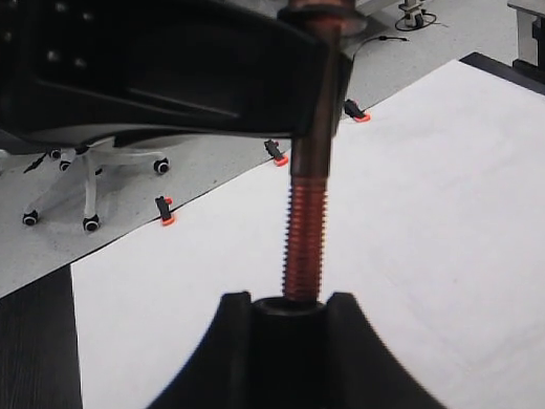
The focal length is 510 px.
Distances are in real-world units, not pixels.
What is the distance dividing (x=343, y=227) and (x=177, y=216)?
0.237 m

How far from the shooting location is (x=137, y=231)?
2.270 feet

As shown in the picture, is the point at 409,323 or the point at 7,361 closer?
the point at 409,323

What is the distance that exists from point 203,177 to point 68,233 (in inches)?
25.19

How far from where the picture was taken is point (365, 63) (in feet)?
7.990

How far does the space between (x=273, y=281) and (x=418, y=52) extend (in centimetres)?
206.9

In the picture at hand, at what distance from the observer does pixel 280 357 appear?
10.2cm

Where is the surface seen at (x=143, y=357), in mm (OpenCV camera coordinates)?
(-129, 151, 528)

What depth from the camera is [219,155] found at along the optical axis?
91.25 inches

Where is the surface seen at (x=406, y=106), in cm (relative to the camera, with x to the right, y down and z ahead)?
(18.2, -13.3, 69.1)

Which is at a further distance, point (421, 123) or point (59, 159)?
point (59, 159)

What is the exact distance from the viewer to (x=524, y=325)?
1.358ft

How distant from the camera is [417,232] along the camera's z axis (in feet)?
1.717

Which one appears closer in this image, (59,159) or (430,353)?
(430,353)

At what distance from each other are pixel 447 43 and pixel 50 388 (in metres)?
2.247

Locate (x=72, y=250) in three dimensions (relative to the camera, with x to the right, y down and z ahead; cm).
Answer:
(-82.6, 18.7, 217.7)

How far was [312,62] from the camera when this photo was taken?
0.094m

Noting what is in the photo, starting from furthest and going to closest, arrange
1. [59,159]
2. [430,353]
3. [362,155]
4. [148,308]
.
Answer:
[59,159], [362,155], [148,308], [430,353]

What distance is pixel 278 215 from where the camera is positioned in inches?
24.33

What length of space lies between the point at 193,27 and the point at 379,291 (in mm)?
418

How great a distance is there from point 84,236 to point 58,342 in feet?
5.666

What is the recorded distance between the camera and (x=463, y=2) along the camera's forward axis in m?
2.550

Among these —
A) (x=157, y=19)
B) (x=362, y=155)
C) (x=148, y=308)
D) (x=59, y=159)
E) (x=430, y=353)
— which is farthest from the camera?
(x=59, y=159)
